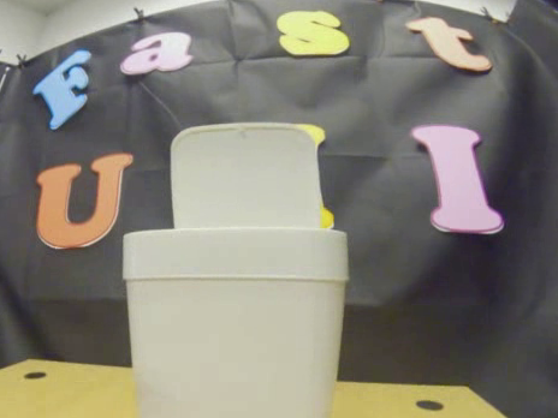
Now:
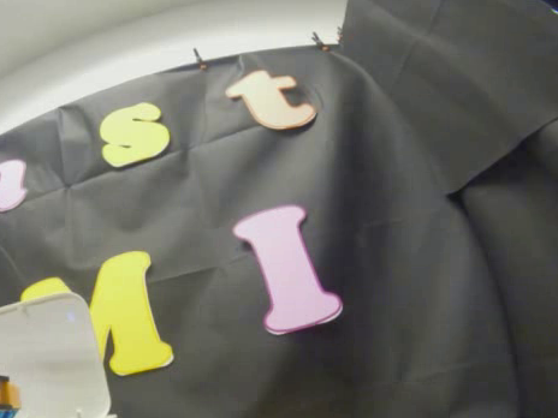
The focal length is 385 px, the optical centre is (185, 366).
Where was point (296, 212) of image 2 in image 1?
[471, 135]
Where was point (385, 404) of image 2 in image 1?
[515, 327]
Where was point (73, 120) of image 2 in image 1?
[246, 11]
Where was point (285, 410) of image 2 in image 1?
[429, 302]
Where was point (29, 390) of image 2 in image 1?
[231, 209]
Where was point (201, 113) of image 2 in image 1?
[380, 33]
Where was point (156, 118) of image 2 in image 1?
[336, 26]
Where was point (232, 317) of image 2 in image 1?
[399, 205]
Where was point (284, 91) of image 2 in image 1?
[462, 40]
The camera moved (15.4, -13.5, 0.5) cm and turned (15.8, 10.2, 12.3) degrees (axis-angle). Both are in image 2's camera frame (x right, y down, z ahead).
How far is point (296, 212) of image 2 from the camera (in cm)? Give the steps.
Same point in image 1: (471, 135)
Lens distortion: too large to triangulate
Depth ≈ 74.5 cm
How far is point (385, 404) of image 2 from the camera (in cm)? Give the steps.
Same point in image 1: (515, 327)
Lens distortion: too large to triangulate
Depth ≈ 71.3 cm
